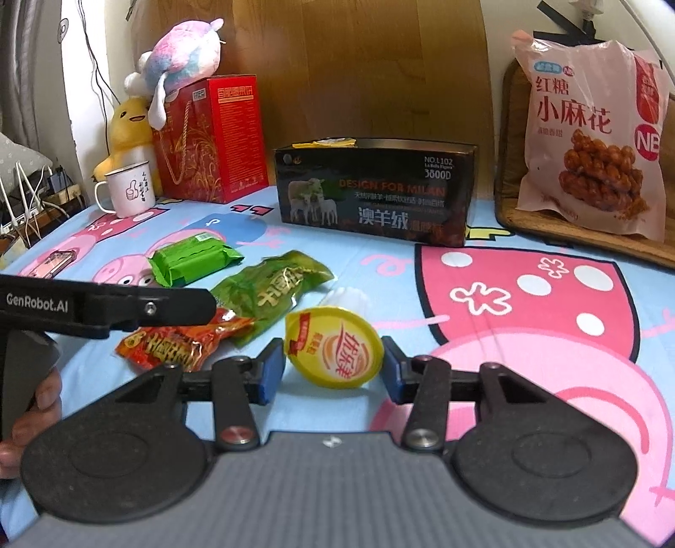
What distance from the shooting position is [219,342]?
17.4 cm

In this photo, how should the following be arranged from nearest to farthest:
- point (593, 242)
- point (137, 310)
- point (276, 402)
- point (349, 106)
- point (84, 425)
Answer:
point (84, 425), point (137, 310), point (276, 402), point (593, 242), point (349, 106)

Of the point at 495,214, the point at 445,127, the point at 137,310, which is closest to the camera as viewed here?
the point at 137,310

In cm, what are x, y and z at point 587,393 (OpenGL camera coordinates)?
(13.4, -6.4, -11.3)

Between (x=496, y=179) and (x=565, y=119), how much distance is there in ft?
0.494

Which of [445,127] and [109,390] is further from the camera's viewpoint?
[445,127]

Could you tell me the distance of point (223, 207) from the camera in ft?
1.399

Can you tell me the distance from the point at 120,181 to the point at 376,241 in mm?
442

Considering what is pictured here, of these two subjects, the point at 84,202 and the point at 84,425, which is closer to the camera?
the point at 84,425

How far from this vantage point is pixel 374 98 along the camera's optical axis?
40.4 centimetres

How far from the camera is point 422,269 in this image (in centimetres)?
23.5

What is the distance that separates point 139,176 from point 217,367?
505 millimetres

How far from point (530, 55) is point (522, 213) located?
20.3 centimetres

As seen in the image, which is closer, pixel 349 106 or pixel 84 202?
pixel 349 106

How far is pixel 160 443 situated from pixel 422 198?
257 millimetres

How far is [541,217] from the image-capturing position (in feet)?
0.965

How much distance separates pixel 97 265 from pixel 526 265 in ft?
1.475

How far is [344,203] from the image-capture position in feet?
0.985

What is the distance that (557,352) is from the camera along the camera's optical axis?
142mm

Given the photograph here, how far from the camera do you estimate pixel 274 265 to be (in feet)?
0.755

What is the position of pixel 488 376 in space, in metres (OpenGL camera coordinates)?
(0.046, -0.031, -0.079)

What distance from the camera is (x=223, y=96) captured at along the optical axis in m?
0.390

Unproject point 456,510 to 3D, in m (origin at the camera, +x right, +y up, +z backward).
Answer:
(0.020, -0.038, -0.036)
